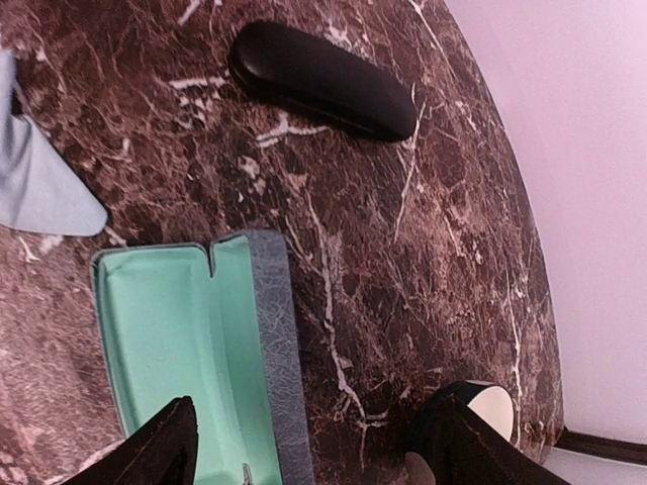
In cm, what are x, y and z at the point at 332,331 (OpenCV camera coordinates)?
(1.3, 6.4, 24.4)

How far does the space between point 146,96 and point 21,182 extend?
0.311ft

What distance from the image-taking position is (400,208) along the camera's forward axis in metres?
0.29

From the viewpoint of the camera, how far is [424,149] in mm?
315

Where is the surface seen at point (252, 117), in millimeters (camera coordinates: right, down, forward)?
(-43, -87, 228)

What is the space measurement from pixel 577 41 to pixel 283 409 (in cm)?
49.6

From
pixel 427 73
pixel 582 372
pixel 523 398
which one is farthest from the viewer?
pixel 582 372

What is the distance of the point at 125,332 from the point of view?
173 millimetres

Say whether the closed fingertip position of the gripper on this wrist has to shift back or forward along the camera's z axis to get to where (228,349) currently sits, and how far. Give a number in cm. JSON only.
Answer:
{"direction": "forward", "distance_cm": 8.8}

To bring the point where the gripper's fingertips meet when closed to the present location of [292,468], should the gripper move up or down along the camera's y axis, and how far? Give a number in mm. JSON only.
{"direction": "down", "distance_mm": 47}

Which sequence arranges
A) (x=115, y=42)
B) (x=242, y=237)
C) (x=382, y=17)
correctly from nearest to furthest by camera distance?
(x=242, y=237) < (x=115, y=42) < (x=382, y=17)

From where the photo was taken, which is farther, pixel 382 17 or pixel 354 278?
pixel 382 17

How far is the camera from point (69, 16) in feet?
0.54

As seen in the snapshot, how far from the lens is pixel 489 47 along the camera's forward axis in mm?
393

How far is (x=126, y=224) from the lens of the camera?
0.18 meters

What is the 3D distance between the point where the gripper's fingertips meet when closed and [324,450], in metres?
0.17

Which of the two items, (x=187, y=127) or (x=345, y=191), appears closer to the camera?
(x=187, y=127)

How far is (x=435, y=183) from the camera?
0.32 metres

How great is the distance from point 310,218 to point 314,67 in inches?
4.20

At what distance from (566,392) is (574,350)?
0.11 m

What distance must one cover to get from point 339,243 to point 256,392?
0.13 m

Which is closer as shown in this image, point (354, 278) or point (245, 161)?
point (245, 161)

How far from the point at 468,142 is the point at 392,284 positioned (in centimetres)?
20.1

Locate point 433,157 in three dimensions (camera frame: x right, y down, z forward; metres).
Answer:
(0.117, -0.084, 0.320)

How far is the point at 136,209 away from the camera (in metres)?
0.19

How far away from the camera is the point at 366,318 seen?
26.1 centimetres

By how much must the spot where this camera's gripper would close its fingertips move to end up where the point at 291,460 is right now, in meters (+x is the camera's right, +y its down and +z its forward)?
(-0.010, 0.043, 0.037)
